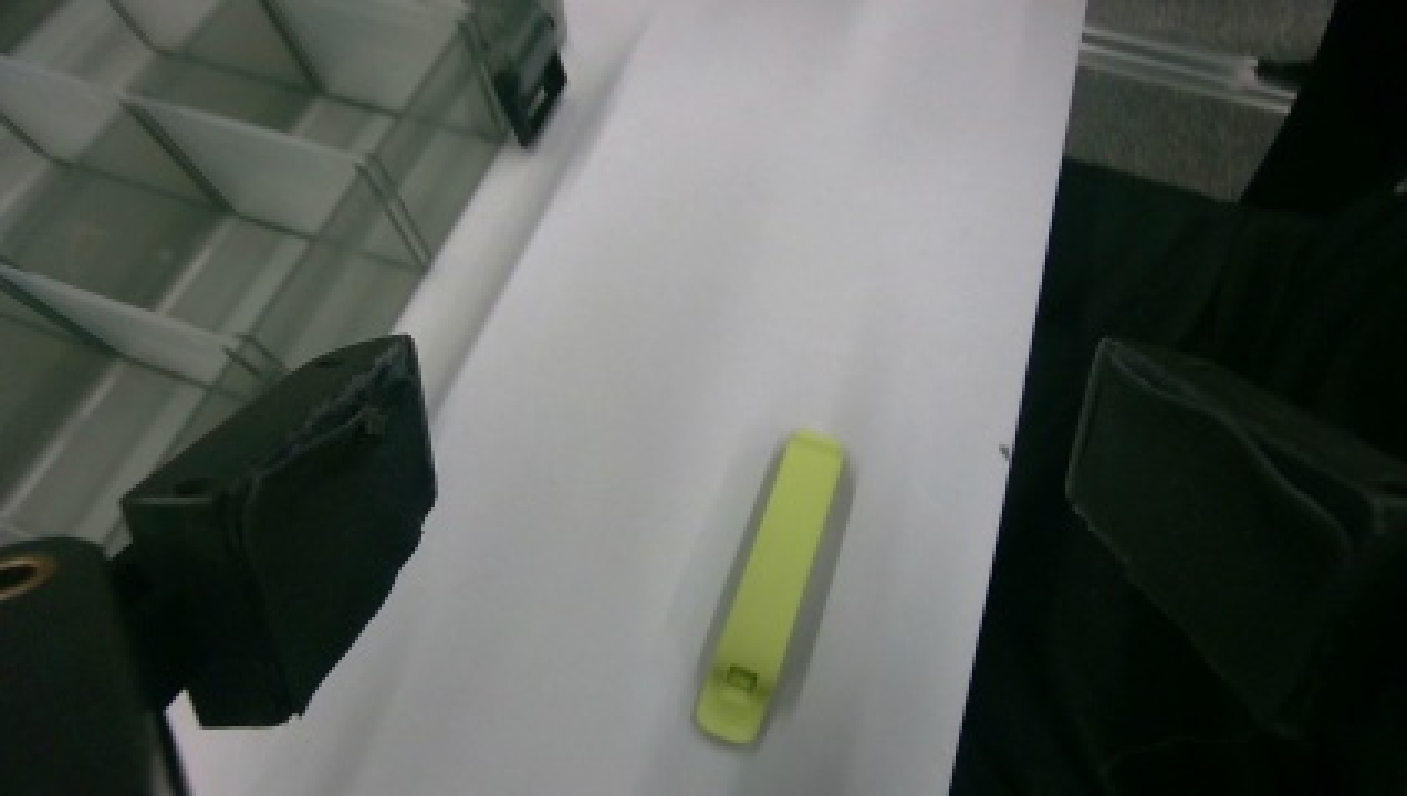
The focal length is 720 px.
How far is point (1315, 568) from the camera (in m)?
0.062
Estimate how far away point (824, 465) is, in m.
0.161
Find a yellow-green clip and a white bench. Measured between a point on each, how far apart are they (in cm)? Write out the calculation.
Yellow-green clip: at (768, 588), depth ≈ 14.9 cm
White bench: at (781, 213), depth ≈ 20.2 cm
Difference in the image plane ≈ 9.1 cm
Depth difference = 20.2 − 14.9 = 5.3 cm
Total distance = √(difference in the image plane² + depth difference²) = √(9.1² + 5.3²) = 10.5 cm
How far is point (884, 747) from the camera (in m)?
0.144
